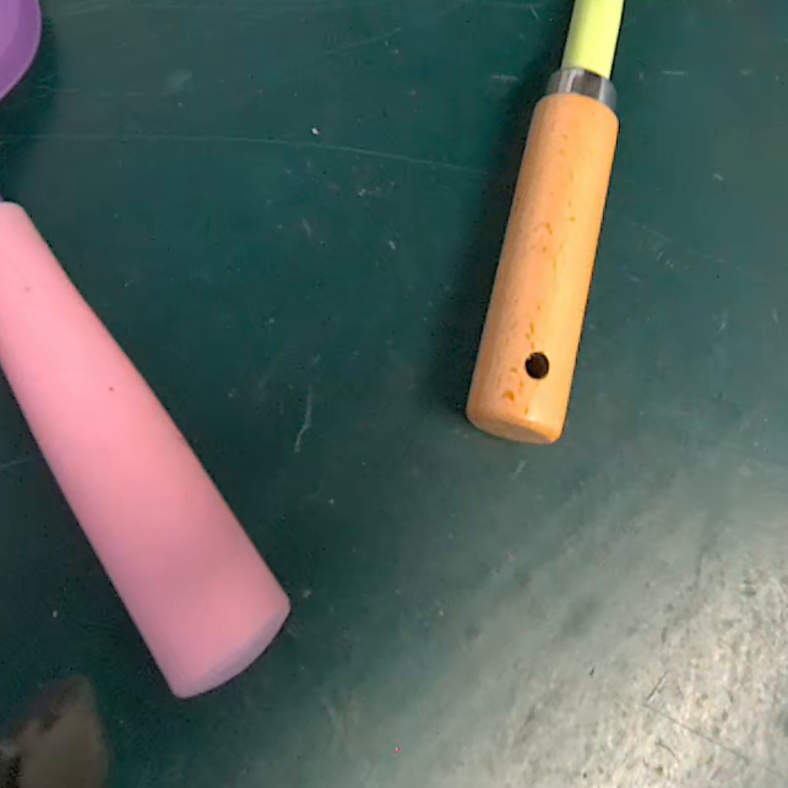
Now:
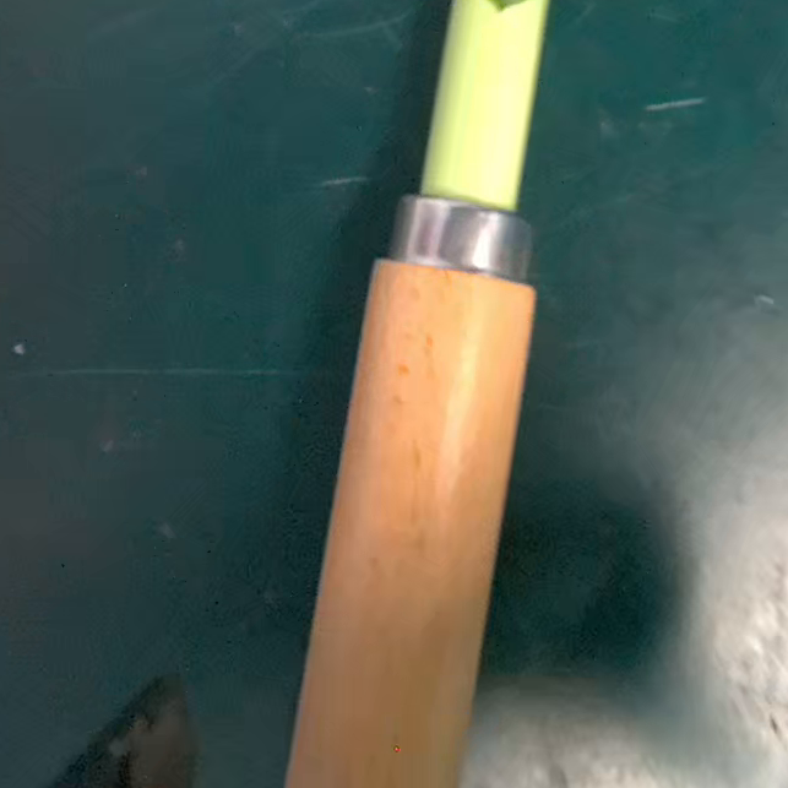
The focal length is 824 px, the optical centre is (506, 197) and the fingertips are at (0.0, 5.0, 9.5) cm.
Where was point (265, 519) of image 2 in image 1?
[452, 247]
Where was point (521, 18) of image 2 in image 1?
[614, 3]
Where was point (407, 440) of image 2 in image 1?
[566, 170]
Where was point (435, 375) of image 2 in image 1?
[579, 143]
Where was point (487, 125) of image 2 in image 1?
[599, 42]
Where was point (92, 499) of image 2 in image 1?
[350, 220]
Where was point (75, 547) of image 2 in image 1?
[338, 245]
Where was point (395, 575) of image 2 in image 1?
[557, 231]
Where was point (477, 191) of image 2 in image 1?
[595, 69]
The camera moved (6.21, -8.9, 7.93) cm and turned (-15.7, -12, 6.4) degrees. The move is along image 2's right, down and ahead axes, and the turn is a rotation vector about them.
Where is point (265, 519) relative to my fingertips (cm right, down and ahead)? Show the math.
Match in image 1: (452, 247)
Lens distortion: small
Without the rotation = (452, 247) rotated by (15.7, 12, -6.4) degrees = (620, 14)
Shift in y = 14 - 519 = -505 px
Pixels from centre = 14 - 197 = -183 px
Depth = (focal length * move down - pixels from centre * move ahead) / shift = (824 * (-8.9) - (-183) * 7.93) / (-505) = (-7333.6 - (-1451.19)) / (-505) = -5882.41 / (-505) = 11.6 cm
Right of the camera: about -3.4 cm
Down from the camera: about 4.2 cm
Offset = (right, down, depth) - fingertips = (-3.4, 4.2, 11.6) - (0.0, 5.0, 9.5) = (-3.4, -0.8, 2.1) cm
Would the fingertips close on that exact spot? no
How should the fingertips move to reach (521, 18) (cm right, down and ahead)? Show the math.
Match in image 1: (614, 3)
Lens distortion: small
Without the rotation = (614, 3) rotated by (15.7, 12, -6.4) degrees = (781, -302)
Shift in y = -302 - 18 = -320 px
Pixels from centre = -302 - 197 = -499 px
Depth = (focal length * move down - pixels from centre * move ahead) / shift = (824 * (-8.9) - (-499) * 7.93) / (-320) = (-7333.6 - (-3957.07)) / (-320) = -3376.53 / (-320) = 10.6 cm
Right of the camera: about 0.2 cm
Down from the camera: about -2.1 cm
Offset = (right, down, depth) - fingertips = (0.2, -2.1, 10.6) - (0.0, 5.0, 9.5) = (0.2, -7.1, 1.1) cm
Would the fingertips close on that exact spot? no
